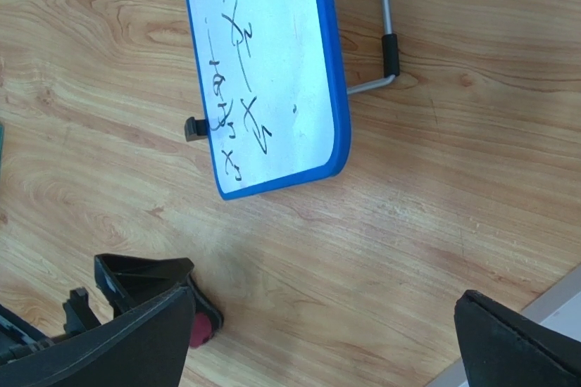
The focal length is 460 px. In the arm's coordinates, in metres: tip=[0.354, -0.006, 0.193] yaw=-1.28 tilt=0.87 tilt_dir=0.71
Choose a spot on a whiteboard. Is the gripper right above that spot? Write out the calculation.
Whiteboard: at (255, 30)
Going straight down, the gripper lands at: (438, 243)
Error right in the image: about -0.074 m
Error up in the image: about 0.119 m
Image right, in the arm's axes = (cos(yaw), sin(yaw)) = (cos(-1.28), sin(-1.28)) = (0.287, -0.958)
Image up, in the arm's axes = (-sin(yaw), cos(yaw)) = (0.958, 0.287)
Move = error right * image right + error up * image up = -0.074 * (0.287, -0.958) + 0.119 * (0.958, 0.287) = (0.093, 0.105) m
Target = tip + move = (0.354, -0.006) + (0.093, 0.105) = (0.447, 0.099) m
Distance to move = sqrt(0.093^2 + 0.105^2) = 0.140 m
Lined up (within 0.02 m)? 0.140 >= 0.02, so no
